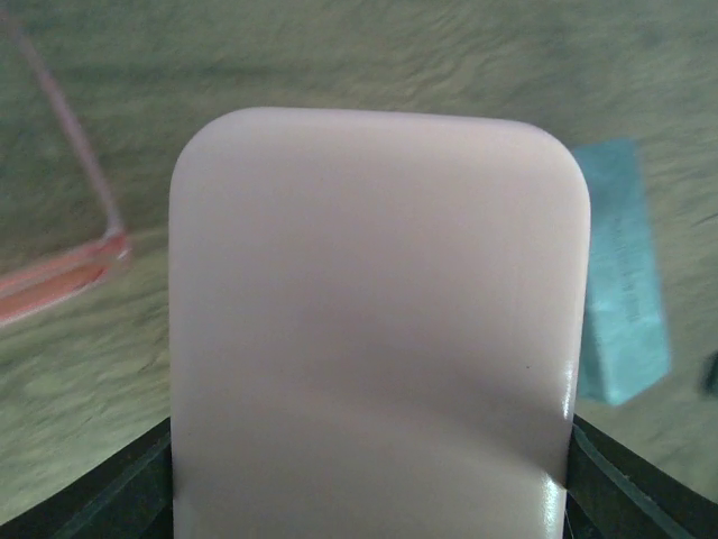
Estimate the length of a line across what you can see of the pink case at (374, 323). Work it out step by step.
Real size ≈ 6.8 cm
Edge pixels: (169, 323), (581, 323)
Size in the image = 581 - 169 = 412 px
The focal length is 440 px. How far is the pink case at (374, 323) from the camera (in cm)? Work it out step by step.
Depth = focal length · real size / size in the image = 440 · 6.8 / 412 = 7.3 cm
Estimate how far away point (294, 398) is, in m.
0.072
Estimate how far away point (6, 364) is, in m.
0.168
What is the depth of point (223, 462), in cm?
7.2
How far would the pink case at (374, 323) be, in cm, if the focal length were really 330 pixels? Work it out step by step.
Depth = focal length · real size / size in the image = 330 · 6.8 / 412 = 5.4 cm
